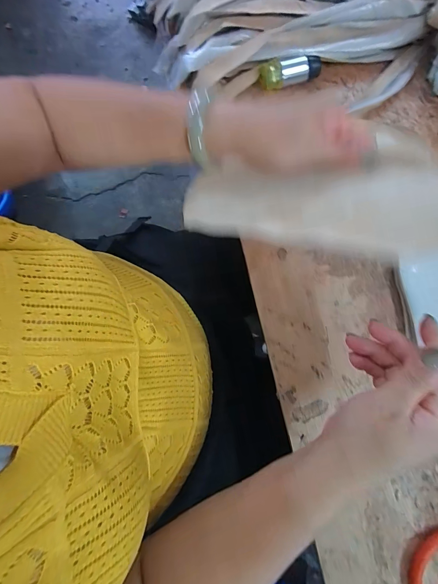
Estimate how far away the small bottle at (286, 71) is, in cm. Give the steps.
Edges: (258, 76), (321, 67)
True size ≈ 8.6 cm
Apparent size = √((321 - 258)² + (76 - 67)²) = 64 px
Focal length ≈ 290 px
Distance = focal length · true size / apparent size = 290 · 8.6 / 64 = 39.0 cm
